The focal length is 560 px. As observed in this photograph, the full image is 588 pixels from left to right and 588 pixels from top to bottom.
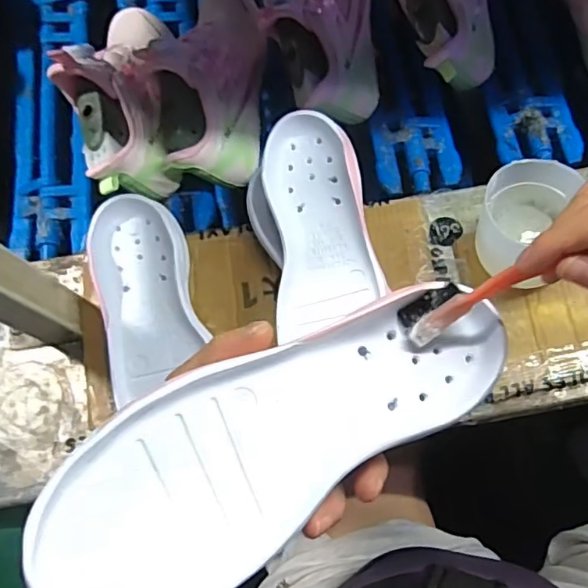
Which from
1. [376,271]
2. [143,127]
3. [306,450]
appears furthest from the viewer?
[143,127]

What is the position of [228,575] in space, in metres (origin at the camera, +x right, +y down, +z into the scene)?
(-0.027, 0.129, 0.256)

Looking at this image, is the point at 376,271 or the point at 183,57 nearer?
the point at 376,271

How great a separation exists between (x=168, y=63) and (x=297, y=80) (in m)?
0.128

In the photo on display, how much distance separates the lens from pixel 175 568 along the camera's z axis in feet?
0.830

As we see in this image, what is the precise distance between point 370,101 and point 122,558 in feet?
1.748

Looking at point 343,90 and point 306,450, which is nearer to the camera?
point 306,450

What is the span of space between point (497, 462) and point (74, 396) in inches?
39.12

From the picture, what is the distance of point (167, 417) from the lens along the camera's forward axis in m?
0.281

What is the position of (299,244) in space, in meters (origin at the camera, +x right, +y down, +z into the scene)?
(0.011, -0.041, 0.504)

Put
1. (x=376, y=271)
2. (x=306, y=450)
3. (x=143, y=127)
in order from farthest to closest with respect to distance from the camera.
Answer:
(x=143, y=127), (x=376, y=271), (x=306, y=450)

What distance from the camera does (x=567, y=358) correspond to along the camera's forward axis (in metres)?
0.469

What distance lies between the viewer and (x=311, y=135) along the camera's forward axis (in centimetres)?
53.0

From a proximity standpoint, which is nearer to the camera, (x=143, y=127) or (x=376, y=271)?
(x=376, y=271)

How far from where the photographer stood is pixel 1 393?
0.579 metres

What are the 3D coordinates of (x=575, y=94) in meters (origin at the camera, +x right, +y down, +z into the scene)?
(0.425, -0.298, 0.791)

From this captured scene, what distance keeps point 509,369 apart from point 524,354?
0.021 meters

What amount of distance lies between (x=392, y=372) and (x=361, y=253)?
0.199 m

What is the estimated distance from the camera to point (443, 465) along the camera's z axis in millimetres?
1281

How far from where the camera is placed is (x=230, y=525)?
27.1cm

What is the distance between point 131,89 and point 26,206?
8.14 inches

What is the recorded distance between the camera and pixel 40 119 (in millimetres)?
759

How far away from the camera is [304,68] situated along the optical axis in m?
0.614
